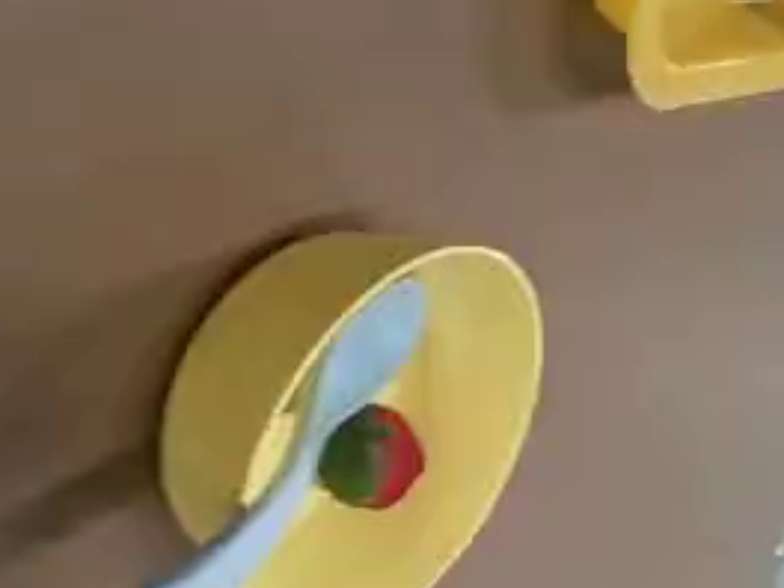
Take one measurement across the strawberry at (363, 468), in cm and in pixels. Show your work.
Actual size ≈ 3.1 cm
Opposite edges: (336, 496), (409, 423)
Size in the image = √((409 - 336)² + (496 - 423)²) = 103 px
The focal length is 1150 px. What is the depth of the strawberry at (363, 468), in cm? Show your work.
Distance = focal length × actual size / size in the image = 1150 × 3.1 / 103 = 34.6 cm
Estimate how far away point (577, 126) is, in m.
0.385
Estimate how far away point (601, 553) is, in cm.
56.9
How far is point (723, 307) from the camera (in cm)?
54.5
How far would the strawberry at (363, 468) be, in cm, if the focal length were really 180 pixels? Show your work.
Distance = focal length × actual size / size in the image = 180 × 3.1 / 103 = 5.4 cm
